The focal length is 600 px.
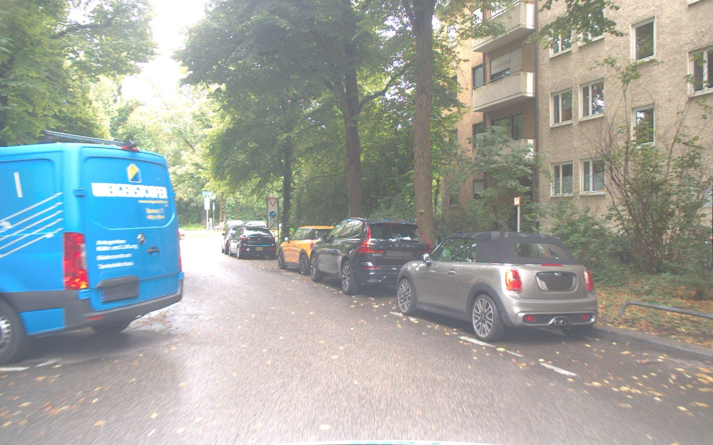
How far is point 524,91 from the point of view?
2585cm

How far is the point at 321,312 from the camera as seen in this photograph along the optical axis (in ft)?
33.7

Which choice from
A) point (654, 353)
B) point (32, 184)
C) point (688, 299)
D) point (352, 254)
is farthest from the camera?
point (352, 254)

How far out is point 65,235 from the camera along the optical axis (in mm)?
6198

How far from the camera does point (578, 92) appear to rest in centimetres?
2330

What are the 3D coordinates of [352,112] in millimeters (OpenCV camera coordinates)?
(-352, -3835, 22559)

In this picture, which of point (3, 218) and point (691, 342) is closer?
point (3, 218)

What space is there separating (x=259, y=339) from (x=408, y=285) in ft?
10.9

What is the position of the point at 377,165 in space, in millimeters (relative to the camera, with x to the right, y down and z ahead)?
(700, -2339, 27275)

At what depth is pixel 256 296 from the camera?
12.2m

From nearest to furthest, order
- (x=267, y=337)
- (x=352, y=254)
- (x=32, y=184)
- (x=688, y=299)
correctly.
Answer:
1. (x=32, y=184)
2. (x=267, y=337)
3. (x=688, y=299)
4. (x=352, y=254)

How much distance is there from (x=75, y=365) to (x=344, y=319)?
4.34 meters

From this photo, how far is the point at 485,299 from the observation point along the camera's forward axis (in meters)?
8.25

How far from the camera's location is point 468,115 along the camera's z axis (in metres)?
31.5

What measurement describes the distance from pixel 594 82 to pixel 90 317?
21156 mm

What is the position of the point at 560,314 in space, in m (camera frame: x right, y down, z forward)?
(2.60, 1.20, 7.88)

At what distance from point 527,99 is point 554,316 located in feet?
67.1

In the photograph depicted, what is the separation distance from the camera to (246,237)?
88.0 ft

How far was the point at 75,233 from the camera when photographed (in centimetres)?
616

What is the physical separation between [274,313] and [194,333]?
7.29 feet

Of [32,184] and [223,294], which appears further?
[223,294]

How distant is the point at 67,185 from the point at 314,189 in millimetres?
22122

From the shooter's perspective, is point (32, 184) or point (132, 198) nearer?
point (32, 184)
